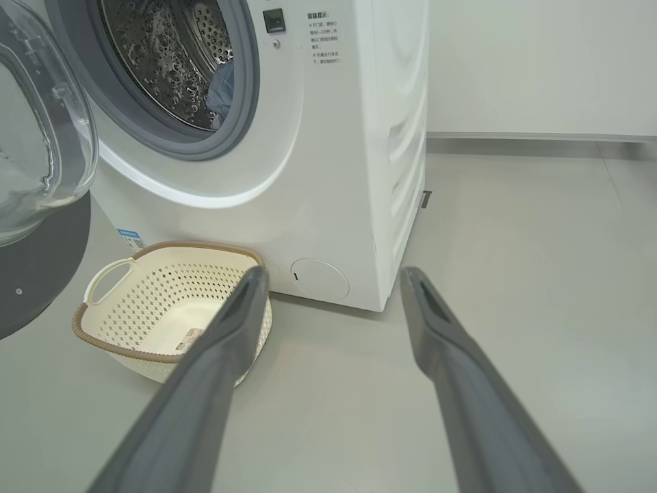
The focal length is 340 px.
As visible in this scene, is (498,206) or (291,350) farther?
(498,206)

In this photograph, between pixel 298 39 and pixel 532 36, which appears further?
pixel 532 36

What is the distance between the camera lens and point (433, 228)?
817mm

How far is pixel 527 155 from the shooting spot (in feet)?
3.35

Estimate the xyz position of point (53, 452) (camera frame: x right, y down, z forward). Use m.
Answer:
(-0.445, 0.331, 0.486)

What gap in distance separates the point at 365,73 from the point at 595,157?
0.93 m

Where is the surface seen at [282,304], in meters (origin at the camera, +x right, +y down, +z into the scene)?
(-0.097, 0.120, 0.684)

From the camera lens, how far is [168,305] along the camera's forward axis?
0.69 metres

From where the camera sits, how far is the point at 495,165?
1.00 metres

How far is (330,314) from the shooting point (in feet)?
2.13

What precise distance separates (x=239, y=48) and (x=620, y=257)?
0.78m

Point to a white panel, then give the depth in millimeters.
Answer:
[567,68], 823 millimeters

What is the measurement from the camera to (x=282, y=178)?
479mm

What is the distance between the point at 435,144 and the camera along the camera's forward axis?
3.771 feet

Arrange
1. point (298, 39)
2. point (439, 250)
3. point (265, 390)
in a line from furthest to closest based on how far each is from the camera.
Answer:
point (439, 250) → point (265, 390) → point (298, 39)

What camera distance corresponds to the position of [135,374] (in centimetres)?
59.3

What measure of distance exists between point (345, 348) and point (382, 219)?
0.24 m

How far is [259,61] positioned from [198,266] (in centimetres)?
39.9
